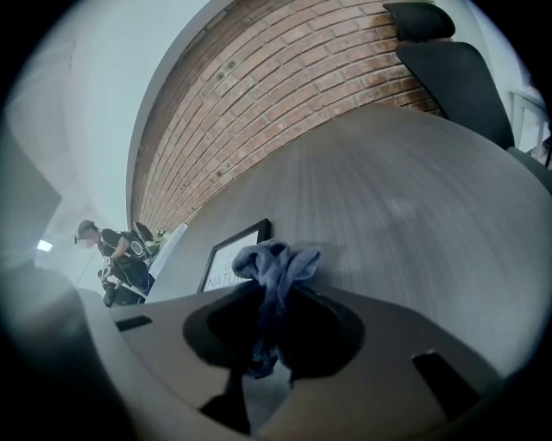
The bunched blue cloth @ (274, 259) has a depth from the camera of 4.1 in.
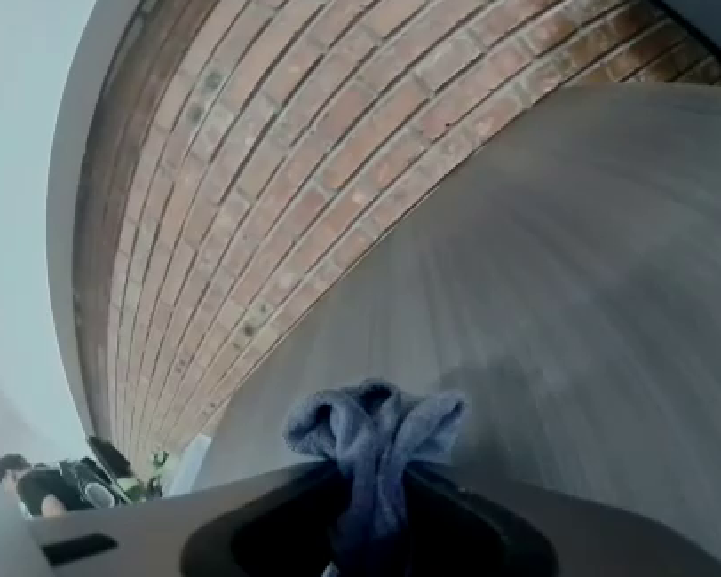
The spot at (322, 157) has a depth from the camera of 18.7 in.
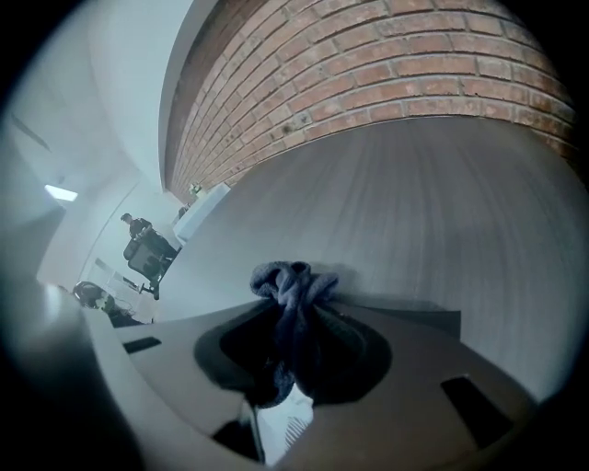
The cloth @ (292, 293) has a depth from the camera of 3.7 in.
